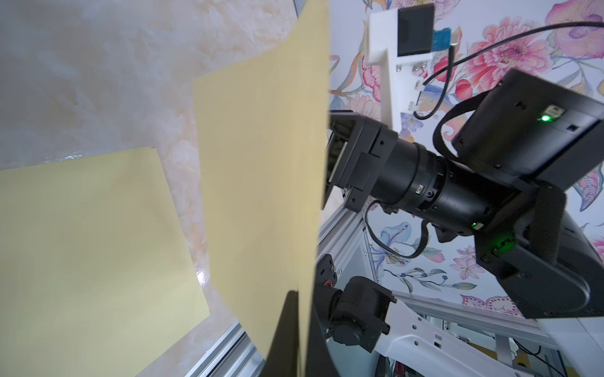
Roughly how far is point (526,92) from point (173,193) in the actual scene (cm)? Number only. 31.7
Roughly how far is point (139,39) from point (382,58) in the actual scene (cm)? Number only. 25.7
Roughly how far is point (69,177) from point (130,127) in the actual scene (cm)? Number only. 6.7
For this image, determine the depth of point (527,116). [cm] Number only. 13.3
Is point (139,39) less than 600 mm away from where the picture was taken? yep
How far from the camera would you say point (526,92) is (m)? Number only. 0.133
